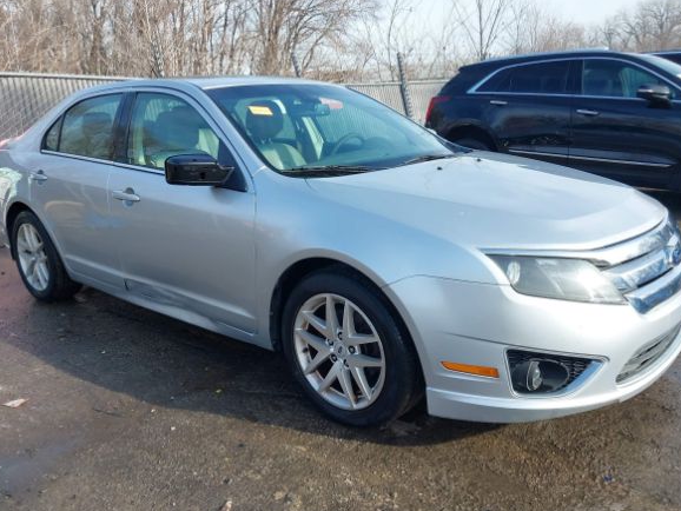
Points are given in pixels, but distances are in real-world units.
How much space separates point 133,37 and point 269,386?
452 inches

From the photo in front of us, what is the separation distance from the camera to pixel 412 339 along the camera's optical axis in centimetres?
272

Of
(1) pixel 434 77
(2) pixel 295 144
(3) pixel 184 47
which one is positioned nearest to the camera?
(2) pixel 295 144

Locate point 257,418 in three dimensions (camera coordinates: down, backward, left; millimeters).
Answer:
(795, -3214, 404)

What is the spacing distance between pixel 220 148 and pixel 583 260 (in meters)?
1.91

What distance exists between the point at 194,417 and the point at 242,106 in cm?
169

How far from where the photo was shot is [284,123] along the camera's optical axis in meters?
3.68

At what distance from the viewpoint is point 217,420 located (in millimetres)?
3202

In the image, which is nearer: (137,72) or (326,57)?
(137,72)

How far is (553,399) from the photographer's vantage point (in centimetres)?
259

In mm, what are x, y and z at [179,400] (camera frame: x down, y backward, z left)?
(753, -3416, 833)

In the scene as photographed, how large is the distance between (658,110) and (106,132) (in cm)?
565

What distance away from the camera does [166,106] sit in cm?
392

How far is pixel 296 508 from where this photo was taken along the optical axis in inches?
99.7

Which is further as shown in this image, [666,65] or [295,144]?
[666,65]

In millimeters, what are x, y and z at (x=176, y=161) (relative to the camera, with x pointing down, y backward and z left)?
(-456, -3222, 801)

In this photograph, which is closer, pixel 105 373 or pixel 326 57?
pixel 105 373

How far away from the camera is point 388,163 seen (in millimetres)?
3579

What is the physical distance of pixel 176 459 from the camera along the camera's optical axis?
2888 millimetres

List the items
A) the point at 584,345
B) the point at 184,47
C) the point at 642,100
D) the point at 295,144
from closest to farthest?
the point at 584,345 → the point at 295,144 → the point at 642,100 → the point at 184,47

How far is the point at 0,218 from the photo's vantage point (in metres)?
5.23

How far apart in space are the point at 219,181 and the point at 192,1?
11107 mm

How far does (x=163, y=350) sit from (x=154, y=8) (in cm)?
995
